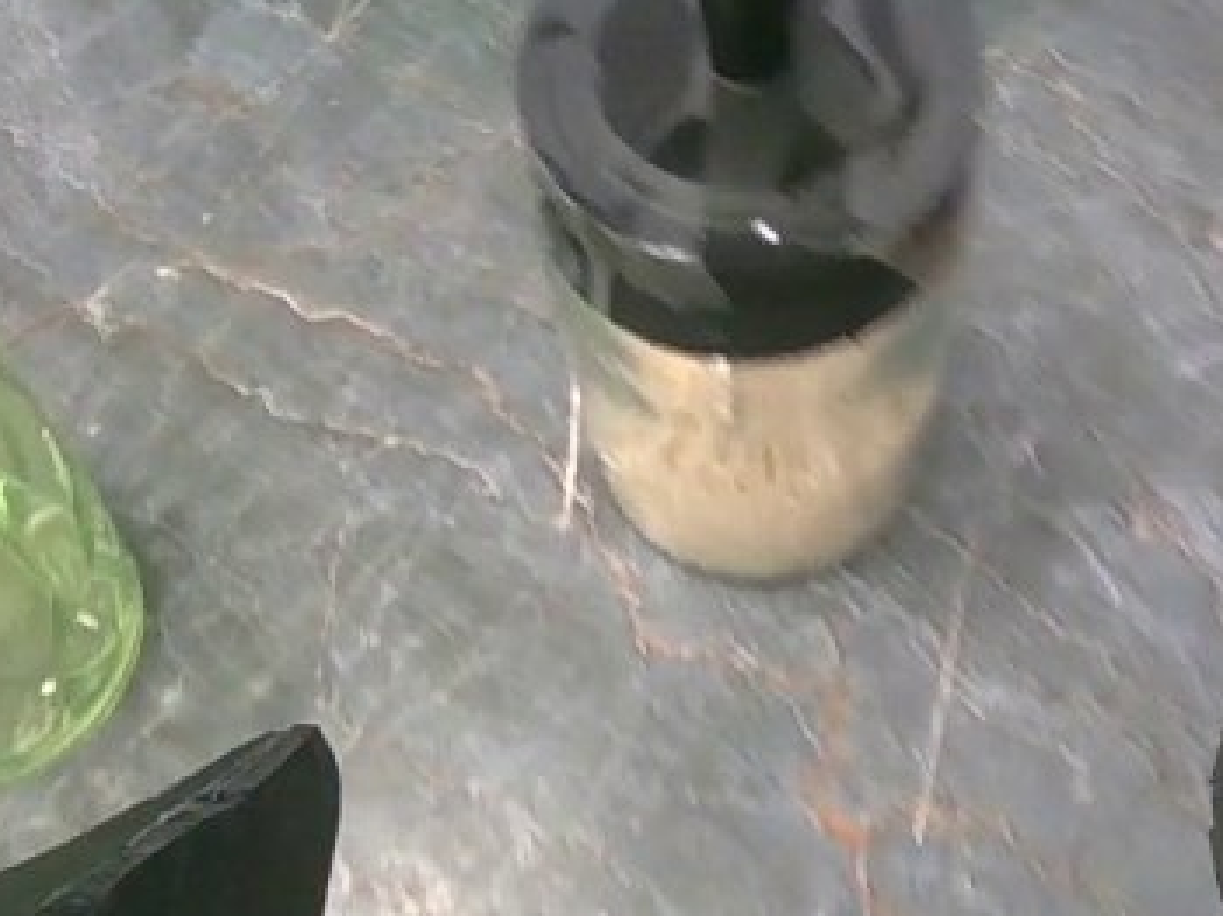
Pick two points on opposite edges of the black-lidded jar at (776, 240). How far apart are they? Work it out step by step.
Real span ≈ 5.4 cm
Edge pixels: (547, 231), (955, 248)
Span in the image = √((955 − 547)² + (248 − 231)²) = 408 px
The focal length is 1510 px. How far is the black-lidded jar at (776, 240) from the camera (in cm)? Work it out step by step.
Depth = focal length × real span ÷ span in the image = 1510 × 5.4 ÷ 408 = 20.0 cm
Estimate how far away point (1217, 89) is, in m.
0.325
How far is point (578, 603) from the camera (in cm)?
28.5
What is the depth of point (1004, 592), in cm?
28.6
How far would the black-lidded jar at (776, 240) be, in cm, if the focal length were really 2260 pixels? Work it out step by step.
Depth = focal length × real span ÷ span in the image = 2260 × 5.4 ÷ 408 = 29.9 cm
